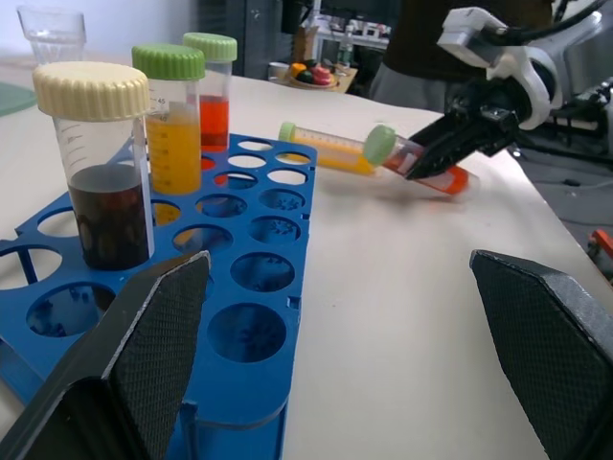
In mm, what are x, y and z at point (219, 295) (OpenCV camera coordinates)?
(-34, 25, 149)

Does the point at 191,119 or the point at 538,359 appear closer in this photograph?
the point at 538,359

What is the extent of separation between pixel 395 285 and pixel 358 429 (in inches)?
4.16

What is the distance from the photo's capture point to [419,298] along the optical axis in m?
0.238

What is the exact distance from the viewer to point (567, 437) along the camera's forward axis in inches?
2.54

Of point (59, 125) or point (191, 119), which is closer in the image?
point (59, 125)

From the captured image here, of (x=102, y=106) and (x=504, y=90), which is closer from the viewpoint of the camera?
(x=102, y=106)

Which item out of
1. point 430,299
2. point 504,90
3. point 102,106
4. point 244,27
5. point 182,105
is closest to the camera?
point 102,106

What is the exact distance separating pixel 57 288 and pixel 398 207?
0.270m

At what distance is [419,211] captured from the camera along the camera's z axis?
341mm

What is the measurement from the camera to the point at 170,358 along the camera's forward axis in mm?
74

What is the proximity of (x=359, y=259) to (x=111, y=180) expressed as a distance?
17.3cm

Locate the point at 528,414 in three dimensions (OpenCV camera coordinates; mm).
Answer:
(45, 37, 75)

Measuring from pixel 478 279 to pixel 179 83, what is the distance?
16.6 centimetres

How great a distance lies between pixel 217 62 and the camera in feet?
0.818

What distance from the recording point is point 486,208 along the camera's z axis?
36.5 cm

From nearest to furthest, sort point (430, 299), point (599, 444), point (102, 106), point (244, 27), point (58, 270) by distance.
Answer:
1. point (599, 444)
2. point (102, 106)
3. point (58, 270)
4. point (430, 299)
5. point (244, 27)

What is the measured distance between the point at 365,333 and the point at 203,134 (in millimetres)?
178

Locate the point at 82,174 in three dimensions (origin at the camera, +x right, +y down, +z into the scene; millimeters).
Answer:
(-80, -20, 134)

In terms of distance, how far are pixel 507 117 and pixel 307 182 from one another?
0.565 ft

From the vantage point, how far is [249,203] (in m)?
0.219

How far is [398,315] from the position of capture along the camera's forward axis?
222mm

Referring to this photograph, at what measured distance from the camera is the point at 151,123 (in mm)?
196
